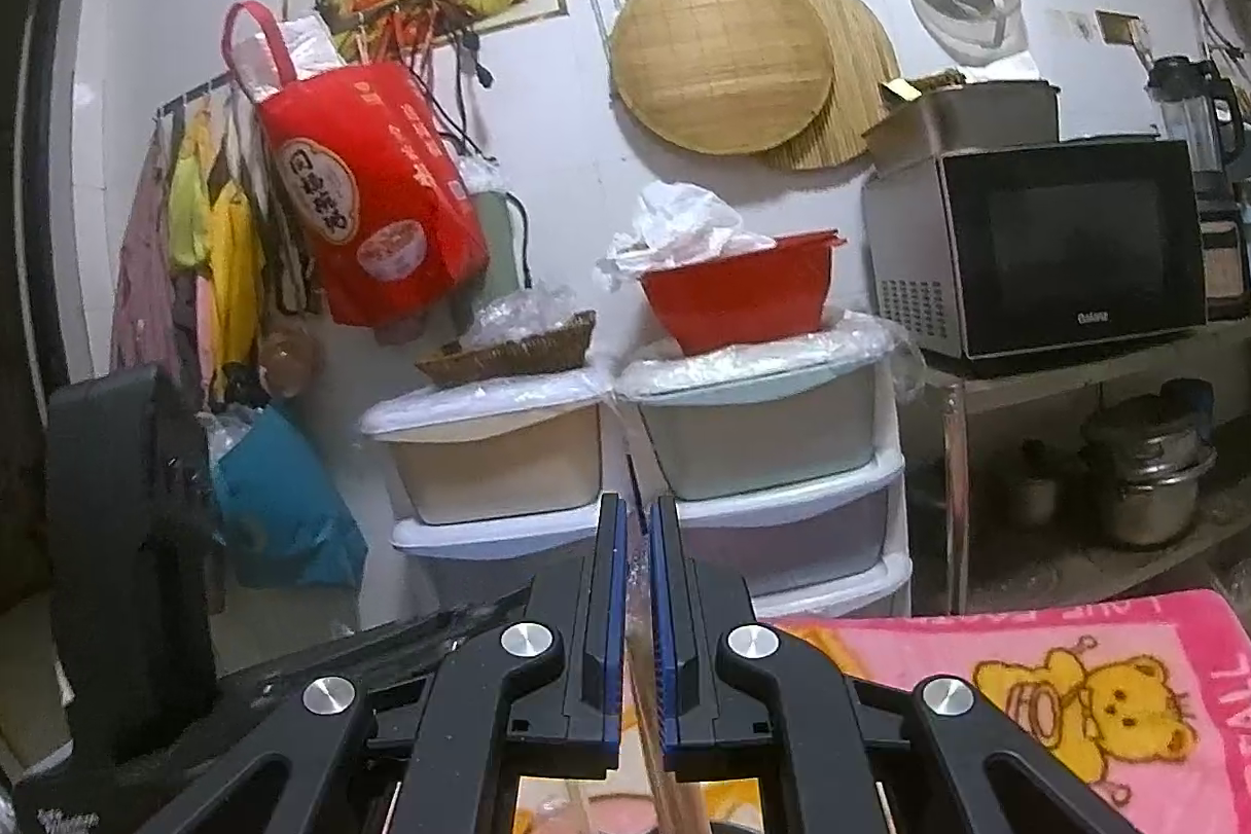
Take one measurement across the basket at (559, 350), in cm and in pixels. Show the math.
Physical span ≈ 23.1 cm
Edge pixels: (428, 377), (591, 337)
Apparent span = √((591 - 428)² + (377 - 337)²) = 168 px
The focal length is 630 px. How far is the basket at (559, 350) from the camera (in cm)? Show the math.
Depth = focal length · physical span / apparent span = 630 · 23.1 / 168 = 86.6 cm
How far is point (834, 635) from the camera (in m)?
0.62
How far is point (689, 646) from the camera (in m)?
0.08
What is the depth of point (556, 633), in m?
0.08
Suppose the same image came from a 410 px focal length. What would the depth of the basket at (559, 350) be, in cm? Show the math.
Depth = focal length · physical span / apparent span = 410 · 23.1 / 168 = 56.4 cm
